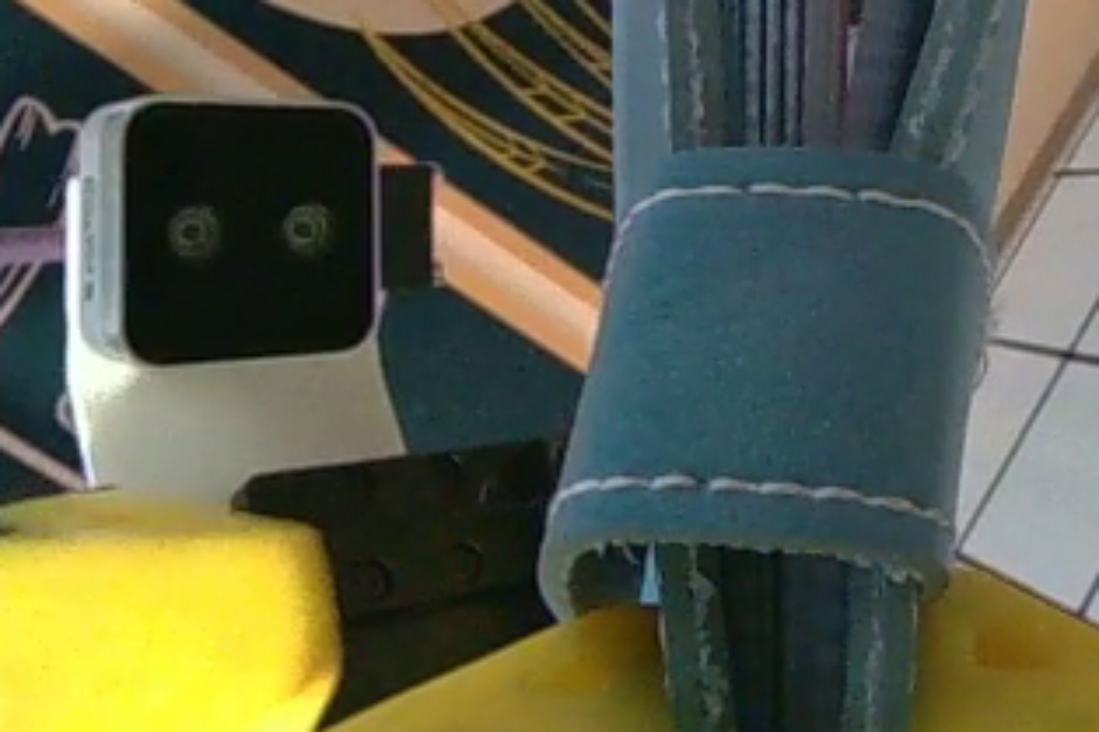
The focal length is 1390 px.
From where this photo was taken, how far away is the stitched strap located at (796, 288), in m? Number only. 0.076
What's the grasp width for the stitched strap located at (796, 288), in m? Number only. 0.021
